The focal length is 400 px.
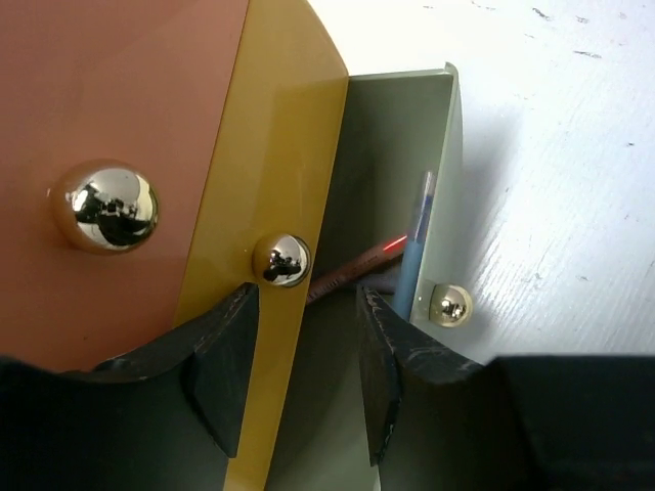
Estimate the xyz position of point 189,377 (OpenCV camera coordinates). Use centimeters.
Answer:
(-2.1, 2.1, 6.5)

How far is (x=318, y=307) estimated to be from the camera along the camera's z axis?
255mm

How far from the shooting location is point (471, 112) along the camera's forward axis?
0.27 metres

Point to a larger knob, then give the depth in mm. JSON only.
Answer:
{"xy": [105, 206], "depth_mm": 88}

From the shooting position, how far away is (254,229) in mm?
148

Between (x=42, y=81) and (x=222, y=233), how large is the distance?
6.4 centimetres

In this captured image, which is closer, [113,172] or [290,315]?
[113,172]

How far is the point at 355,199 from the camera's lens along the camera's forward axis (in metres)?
0.25

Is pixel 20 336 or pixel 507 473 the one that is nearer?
pixel 507 473

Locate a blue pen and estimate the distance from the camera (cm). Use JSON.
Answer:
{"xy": [415, 246], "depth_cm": 17.8}

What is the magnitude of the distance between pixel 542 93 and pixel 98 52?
25.8 cm

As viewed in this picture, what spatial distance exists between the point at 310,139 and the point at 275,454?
149 millimetres

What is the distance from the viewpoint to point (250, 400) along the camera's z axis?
110 mm

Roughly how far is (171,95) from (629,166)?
0.25 m

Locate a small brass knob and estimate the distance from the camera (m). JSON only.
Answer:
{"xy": [281, 259], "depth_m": 0.149}

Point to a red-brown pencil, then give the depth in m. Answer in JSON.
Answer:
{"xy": [358, 268], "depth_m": 0.238}

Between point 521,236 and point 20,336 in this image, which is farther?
point 521,236

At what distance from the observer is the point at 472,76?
276mm

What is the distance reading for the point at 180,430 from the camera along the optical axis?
0.188 ft

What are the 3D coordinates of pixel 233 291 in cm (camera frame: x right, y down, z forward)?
(-2.9, 1.4, 13.4)

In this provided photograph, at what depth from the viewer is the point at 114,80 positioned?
0.09 meters
